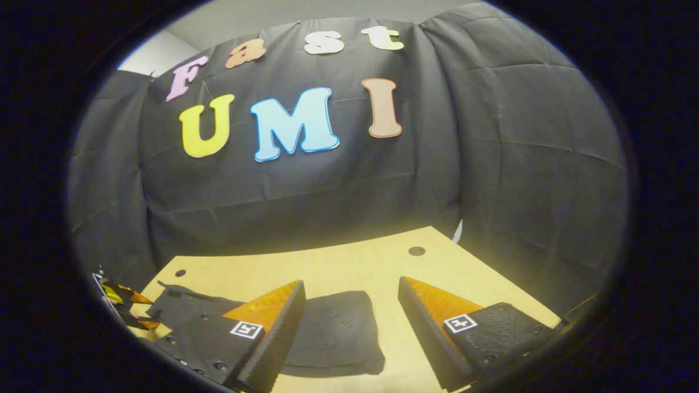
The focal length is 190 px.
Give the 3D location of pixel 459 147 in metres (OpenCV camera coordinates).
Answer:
(0.524, -0.270, 0.763)

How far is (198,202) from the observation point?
2.123 ft

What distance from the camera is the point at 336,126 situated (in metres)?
0.684

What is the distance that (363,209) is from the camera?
2.557 feet

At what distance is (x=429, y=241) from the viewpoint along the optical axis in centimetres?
59.8

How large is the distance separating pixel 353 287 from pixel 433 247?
308mm

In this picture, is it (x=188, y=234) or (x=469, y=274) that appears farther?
(x=188, y=234)

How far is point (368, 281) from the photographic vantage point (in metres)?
0.427

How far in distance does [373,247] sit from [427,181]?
438 mm

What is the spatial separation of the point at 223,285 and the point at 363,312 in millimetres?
417

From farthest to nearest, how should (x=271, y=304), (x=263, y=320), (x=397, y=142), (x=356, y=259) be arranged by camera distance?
(x=397, y=142), (x=356, y=259), (x=271, y=304), (x=263, y=320)

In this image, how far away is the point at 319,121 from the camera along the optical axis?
668 millimetres

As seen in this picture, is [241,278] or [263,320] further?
[241,278]

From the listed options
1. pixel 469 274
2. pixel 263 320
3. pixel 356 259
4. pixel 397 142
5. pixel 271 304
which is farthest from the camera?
pixel 397 142

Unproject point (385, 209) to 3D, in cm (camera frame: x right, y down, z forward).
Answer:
(15.4, 6.3, 80.1)

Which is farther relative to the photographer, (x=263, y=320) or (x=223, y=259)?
(x=223, y=259)

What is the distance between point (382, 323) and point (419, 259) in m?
0.268

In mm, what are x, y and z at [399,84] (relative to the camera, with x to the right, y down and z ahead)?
(233, -595, 710)

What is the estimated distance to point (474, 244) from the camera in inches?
27.70

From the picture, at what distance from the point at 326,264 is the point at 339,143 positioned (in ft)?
1.620

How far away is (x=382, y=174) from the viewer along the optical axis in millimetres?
773

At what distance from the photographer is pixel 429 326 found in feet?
0.221

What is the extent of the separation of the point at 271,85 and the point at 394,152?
2.078ft
